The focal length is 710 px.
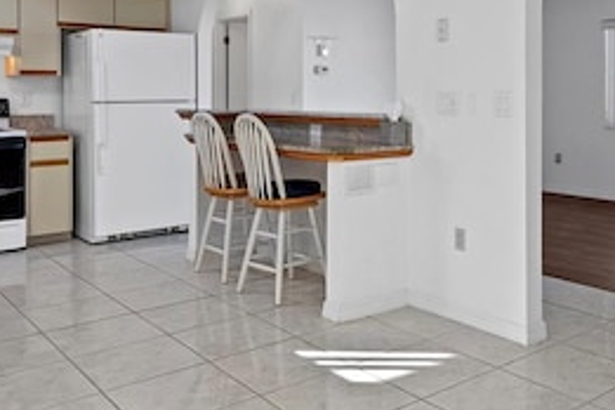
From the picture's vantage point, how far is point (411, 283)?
161 inches

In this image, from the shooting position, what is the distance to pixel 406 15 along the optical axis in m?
3.92

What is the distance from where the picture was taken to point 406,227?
4053 millimetres

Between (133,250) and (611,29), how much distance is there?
5276 millimetres

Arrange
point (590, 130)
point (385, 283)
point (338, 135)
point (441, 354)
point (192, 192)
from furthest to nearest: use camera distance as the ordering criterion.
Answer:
point (590, 130), point (192, 192), point (338, 135), point (385, 283), point (441, 354)

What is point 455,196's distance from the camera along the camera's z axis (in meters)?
3.74

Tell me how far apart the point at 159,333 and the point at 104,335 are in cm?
26

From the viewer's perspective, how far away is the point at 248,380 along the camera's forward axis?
3152 mm

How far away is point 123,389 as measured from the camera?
3.13 meters

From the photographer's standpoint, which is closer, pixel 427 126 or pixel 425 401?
pixel 425 401

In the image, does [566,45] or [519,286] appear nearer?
[519,286]

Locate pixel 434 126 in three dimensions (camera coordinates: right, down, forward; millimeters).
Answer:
(703, -434, 3829)

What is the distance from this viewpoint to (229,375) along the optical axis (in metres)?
3.21

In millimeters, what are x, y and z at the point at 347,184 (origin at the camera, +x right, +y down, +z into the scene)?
(224, -114, 3786)

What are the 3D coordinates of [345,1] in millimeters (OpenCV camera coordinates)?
(337, -1807, 6148)

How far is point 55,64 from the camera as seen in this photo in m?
6.15

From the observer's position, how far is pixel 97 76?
18.8 feet

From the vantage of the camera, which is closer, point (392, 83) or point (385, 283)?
point (385, 283)

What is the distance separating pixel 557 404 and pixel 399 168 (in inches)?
64.3

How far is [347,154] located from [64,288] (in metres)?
2.05

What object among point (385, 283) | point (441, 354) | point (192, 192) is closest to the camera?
point (441, 354)

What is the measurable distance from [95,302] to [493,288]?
2264 millimetres

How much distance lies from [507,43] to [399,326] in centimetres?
154
